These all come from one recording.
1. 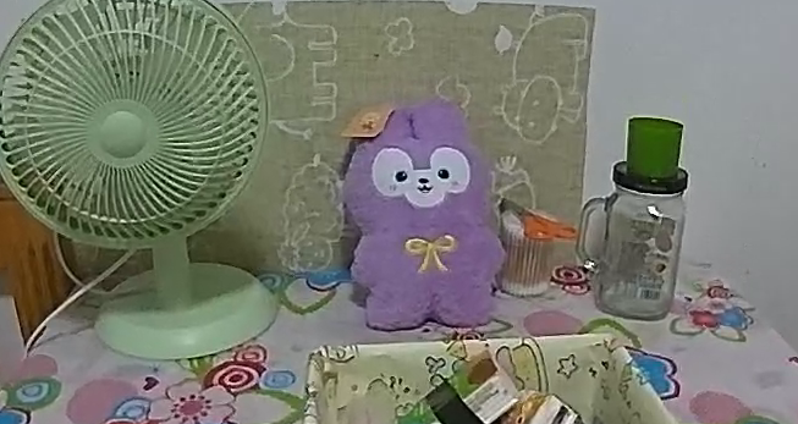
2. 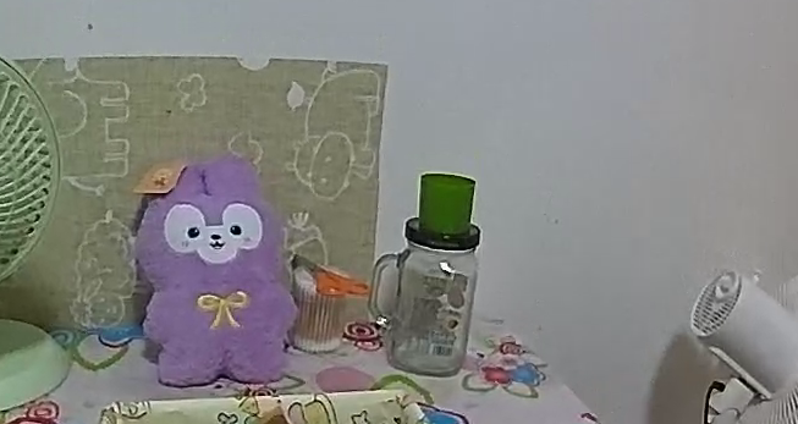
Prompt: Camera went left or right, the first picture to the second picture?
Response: right

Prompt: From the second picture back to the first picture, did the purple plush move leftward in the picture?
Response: no

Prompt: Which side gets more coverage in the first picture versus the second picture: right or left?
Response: left

